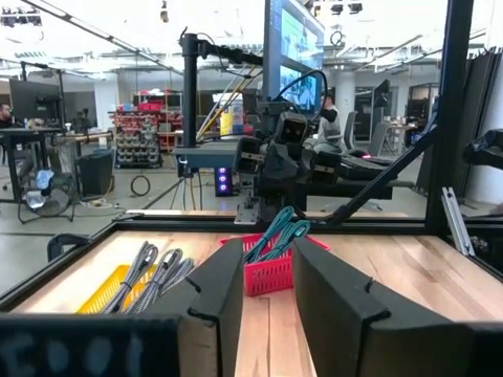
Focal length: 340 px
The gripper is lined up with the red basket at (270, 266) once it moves 1.7 inches right and 9.3 inches down.
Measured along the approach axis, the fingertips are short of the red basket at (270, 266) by 14.3 inches.
